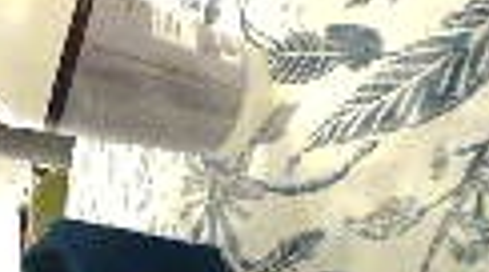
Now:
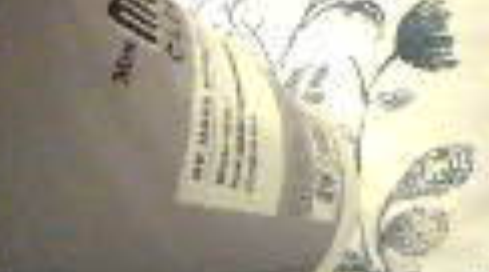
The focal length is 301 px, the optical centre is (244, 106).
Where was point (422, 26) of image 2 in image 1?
[211, 4]
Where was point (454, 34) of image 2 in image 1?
[220, 3]
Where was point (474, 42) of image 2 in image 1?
[225, 3]
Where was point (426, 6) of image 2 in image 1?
out of view
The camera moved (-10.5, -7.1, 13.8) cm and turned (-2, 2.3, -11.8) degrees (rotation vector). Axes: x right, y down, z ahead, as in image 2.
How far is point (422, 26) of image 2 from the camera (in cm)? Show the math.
Same point in image 1: (211, 4)
Lens distortion: too large to triangulate
Estimated depth ≈ 12.8 cm
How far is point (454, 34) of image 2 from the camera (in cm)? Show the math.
Same point in image 1: (220, 3)
Lens distortion: too large to triangulate
Estimated depth ≈ 11.5 cm
